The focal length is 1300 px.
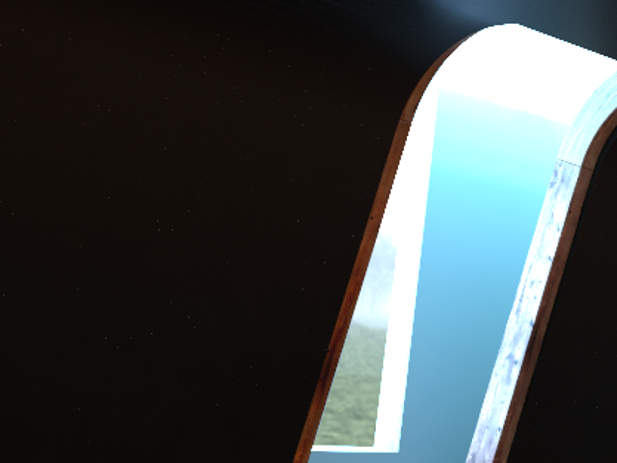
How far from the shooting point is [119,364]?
5.35 m

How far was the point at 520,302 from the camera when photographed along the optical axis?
22.8 feet

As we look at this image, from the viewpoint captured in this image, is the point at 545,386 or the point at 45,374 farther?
the point at 545,386

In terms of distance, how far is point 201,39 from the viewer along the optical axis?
5081 mm

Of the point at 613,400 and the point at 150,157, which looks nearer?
the point at 150,157

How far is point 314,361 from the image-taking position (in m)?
5.97

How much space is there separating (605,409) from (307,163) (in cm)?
279

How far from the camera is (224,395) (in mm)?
5721

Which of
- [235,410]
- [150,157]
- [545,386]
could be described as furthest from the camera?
[545,386]

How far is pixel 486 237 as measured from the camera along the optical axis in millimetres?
8036

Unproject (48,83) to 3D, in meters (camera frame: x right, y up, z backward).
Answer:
(-0.93, 0.54, -4.78)

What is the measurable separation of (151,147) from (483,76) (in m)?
3.37

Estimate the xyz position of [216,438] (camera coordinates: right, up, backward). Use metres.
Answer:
(-0.37, -0.85, -5.77)

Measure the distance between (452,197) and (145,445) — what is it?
291 centimetres

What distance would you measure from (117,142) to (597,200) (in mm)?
2904

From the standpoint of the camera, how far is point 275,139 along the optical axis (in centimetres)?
547

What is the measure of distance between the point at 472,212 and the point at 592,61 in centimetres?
139

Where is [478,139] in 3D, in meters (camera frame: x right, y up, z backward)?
(1.04, 0.55, -7.97)

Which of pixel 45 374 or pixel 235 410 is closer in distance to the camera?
pixel 45 374

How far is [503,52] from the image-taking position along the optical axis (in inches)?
319

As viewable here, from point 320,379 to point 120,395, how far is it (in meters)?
1.02

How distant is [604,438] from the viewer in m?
7.50

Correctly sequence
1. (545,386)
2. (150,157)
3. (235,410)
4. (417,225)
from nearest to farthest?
(150,157)
(235,410)
(545,386)
(417,225)
